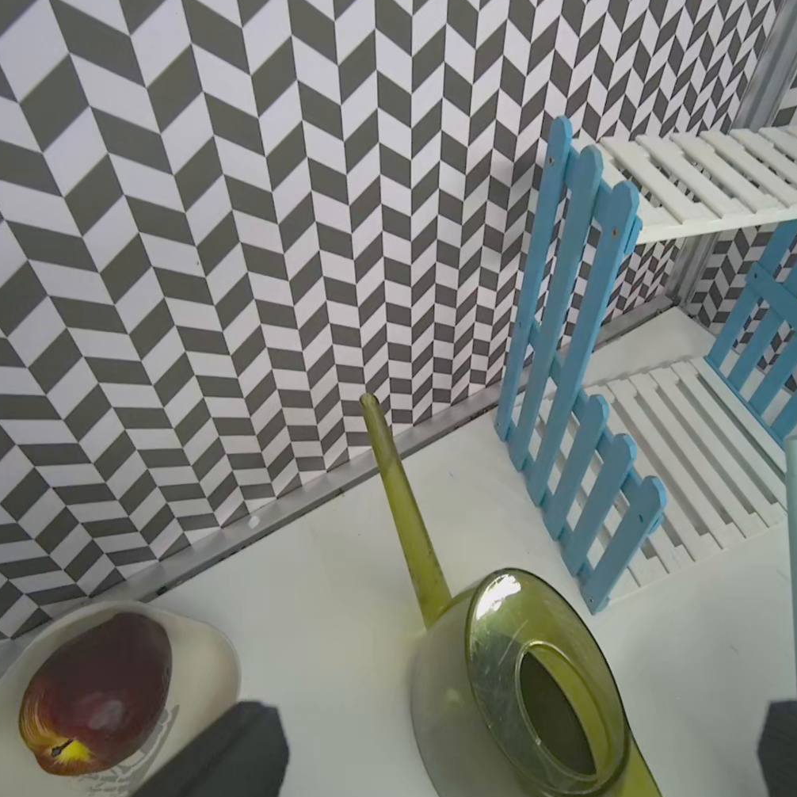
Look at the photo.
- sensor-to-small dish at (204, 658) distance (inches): 15.2
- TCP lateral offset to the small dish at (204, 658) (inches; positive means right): -7.8
